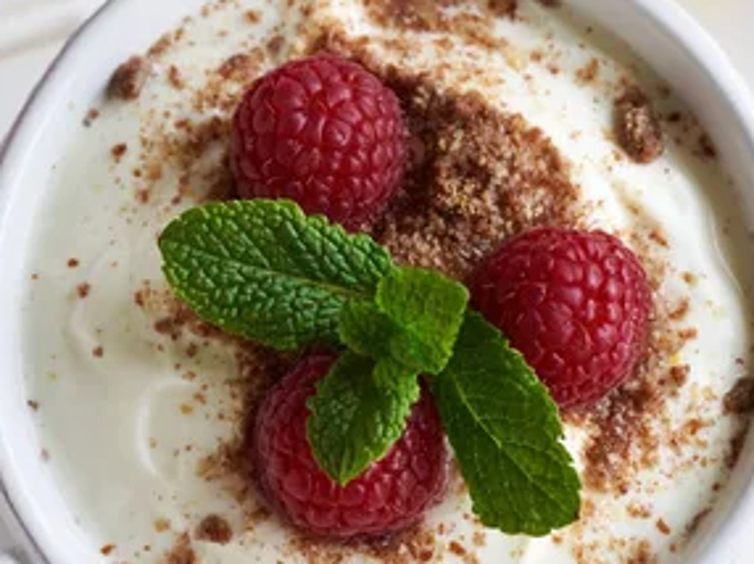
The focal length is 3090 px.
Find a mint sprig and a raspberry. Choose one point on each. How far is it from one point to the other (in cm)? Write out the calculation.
Mint sprig: at (380, 354), depth ≈ 33.8 cm
Raspberry: at (362, 494), depth ≈ 33.7 cm
Offset across the image ≈ 1.5 cm
Depth offset = 33.8 − 33.7 = 0.1 cm
Straight-line distance = √(offset across the image² + depth offset²) = √(1.5² + 0.1²) = 1.5 cm
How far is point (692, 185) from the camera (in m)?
0.362
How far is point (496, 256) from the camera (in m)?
0.348
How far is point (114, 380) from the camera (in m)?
0.352
